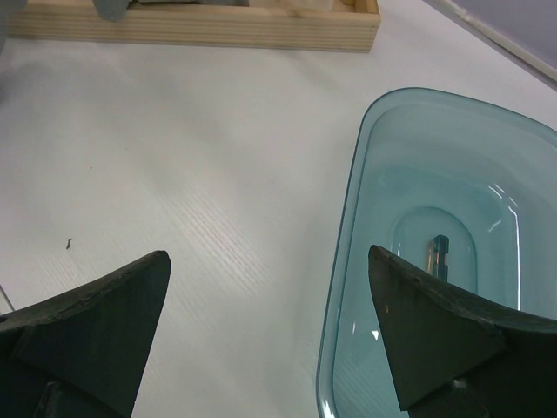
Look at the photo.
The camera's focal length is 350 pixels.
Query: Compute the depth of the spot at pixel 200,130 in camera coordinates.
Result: Estimated at 16.9 inches.
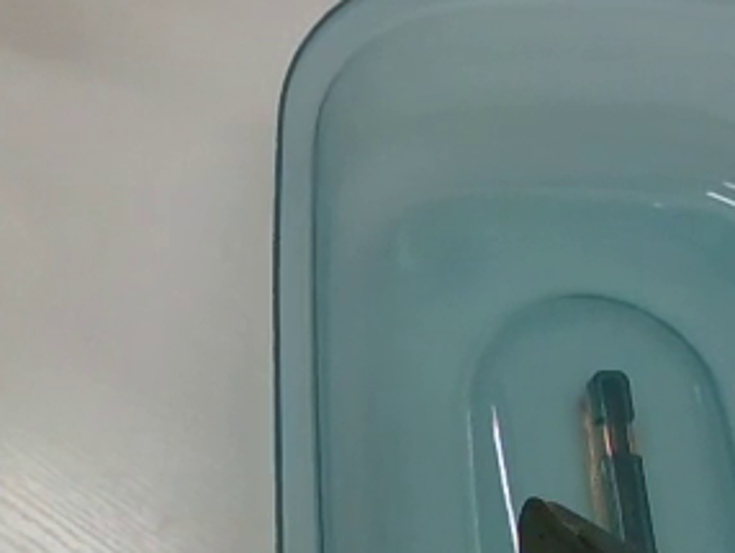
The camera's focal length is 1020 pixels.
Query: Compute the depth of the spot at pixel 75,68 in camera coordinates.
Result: Estimated at 18.1 inches.
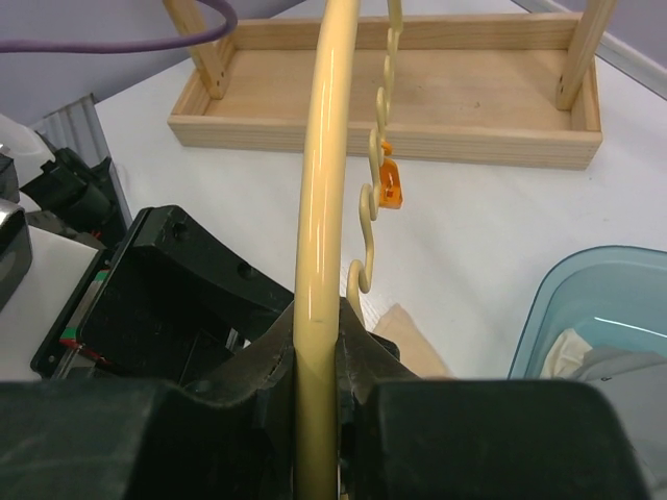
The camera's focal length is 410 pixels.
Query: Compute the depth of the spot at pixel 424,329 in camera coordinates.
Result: Estimated at 17.6 inches.
